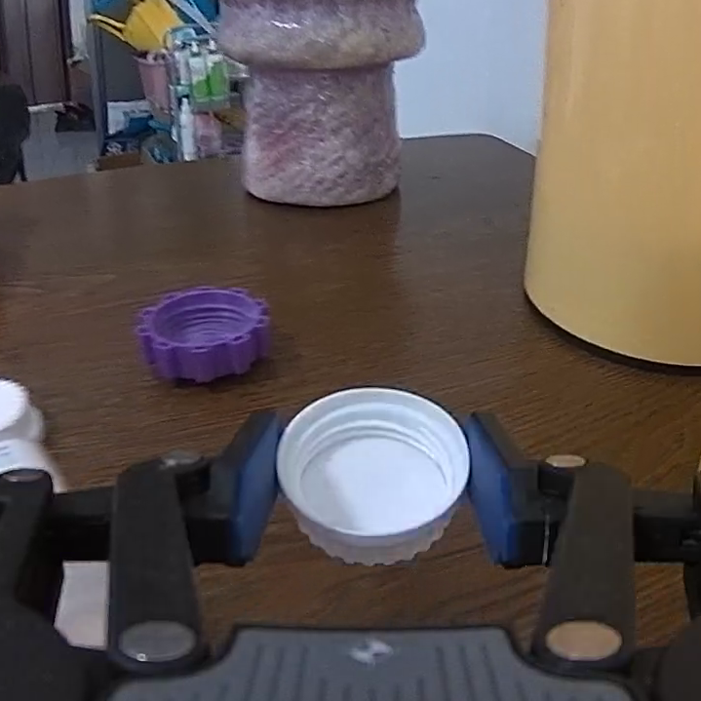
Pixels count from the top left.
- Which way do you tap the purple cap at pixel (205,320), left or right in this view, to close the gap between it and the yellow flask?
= right
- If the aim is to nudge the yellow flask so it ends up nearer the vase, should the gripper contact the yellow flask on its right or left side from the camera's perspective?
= right
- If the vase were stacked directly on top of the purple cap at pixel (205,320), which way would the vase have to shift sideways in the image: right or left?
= left
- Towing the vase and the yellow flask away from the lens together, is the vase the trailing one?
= no
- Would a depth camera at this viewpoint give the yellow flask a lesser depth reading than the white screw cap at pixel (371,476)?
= no
